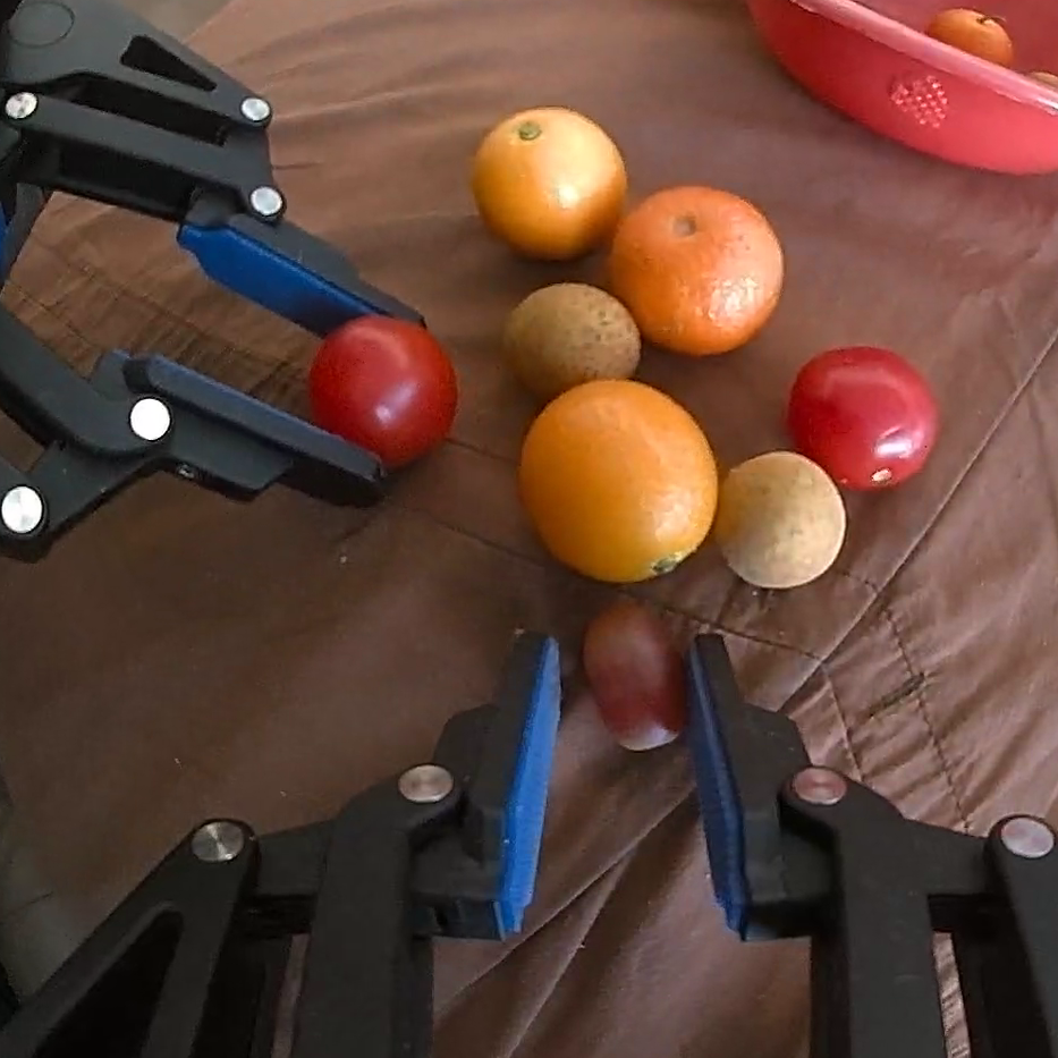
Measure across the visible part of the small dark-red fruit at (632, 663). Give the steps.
Real span ≈ 2.8 cm
Opposite edges: (630, 600), (637, 750)
Span in pixels = √((637 − 630)² + (750 − 600)²) = 150 px
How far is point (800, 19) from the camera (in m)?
0.17
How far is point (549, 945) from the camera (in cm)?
10.4
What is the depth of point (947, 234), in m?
0.18
